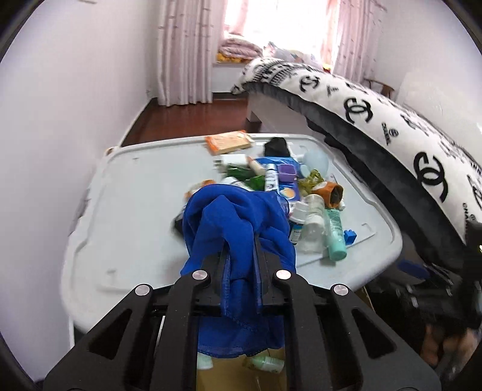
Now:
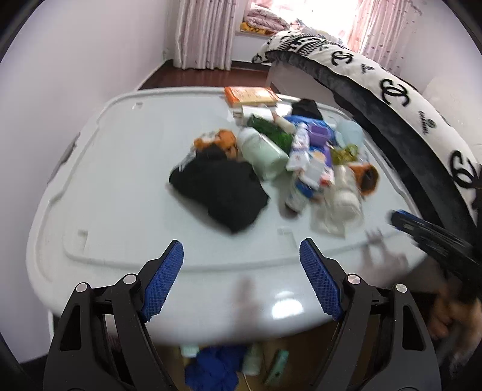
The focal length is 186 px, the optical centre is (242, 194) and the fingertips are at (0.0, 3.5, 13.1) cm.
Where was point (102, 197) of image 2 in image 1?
[121, 244]
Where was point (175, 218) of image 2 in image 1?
[182, 257]
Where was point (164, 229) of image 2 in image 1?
[174, 265]
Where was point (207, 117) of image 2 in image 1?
[193, 168]
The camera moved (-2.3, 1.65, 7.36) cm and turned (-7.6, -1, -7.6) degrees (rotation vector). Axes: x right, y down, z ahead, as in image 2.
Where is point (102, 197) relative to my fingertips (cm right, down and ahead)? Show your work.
Match in image 1: (121, 244)
Lens distortion: too large to triangulate
Depth by eye ≈ 17.9 cm
Right of the camera ≈ -17.2 cm
Down from the camera ≈ 0.4 cm
Offset = (right, down, depth) - fingertips = (-17.2, 0.4, 17.9) - (0.0, 3.5, 13.1) = (-17.2, -3.1, 4.8) cm
Between the fingers? no
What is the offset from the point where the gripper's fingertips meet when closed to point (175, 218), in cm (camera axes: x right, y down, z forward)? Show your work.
Match in image 1: (182, 257)
Lens distortion: small
Corrected for the turn = (182, 257) rotated by (7.6, 1, 7.6) degrees = (182, 222)
Parallax in x = 182 - 175 = 7 px, too small to triangulate
Depth by eye ≈ 18.4 cm
Right of the camera ≈ -7.0 cm
Down from the camera ≈ 2.5 cm
Offset = (right, down, depth) - fingertips = (-7.0, 2.5, 18.4) - (0.0, 3.5, 13.1) = (-7.0, -1.0, 5.3) cm
Between the fingers? no
